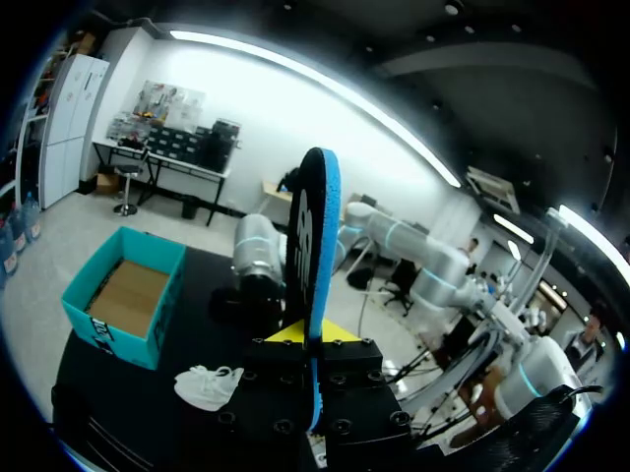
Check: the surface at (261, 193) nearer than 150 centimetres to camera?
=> No.
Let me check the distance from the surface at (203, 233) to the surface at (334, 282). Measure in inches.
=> 74.5 inches.
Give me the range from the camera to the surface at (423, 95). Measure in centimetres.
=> 248.3 centimetres.
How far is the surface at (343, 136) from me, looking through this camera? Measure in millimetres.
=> 3049 millimetres.
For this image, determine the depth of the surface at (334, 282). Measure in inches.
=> 111.4 inches.
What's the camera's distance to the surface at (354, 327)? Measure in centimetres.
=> 213.1 centimetres.
